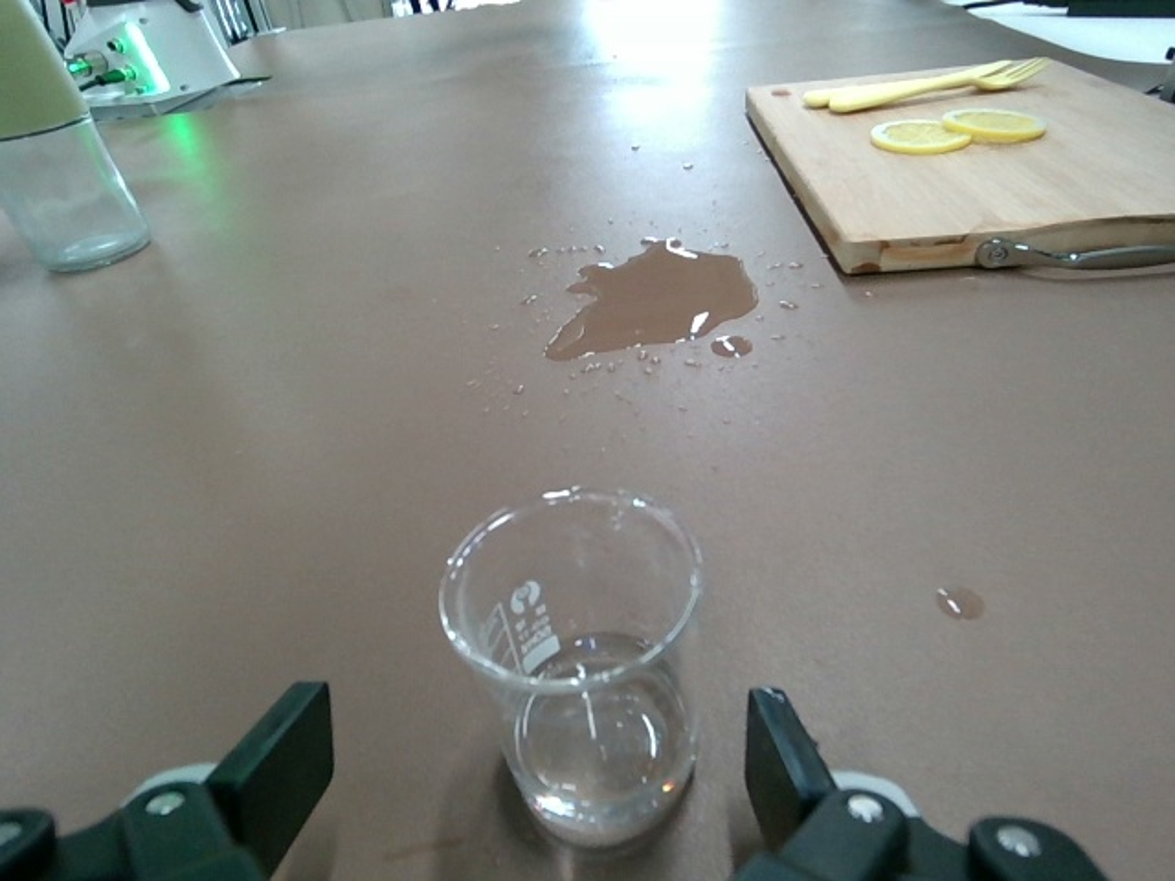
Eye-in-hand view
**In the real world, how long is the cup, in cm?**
8.3

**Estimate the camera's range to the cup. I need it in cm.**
18.6

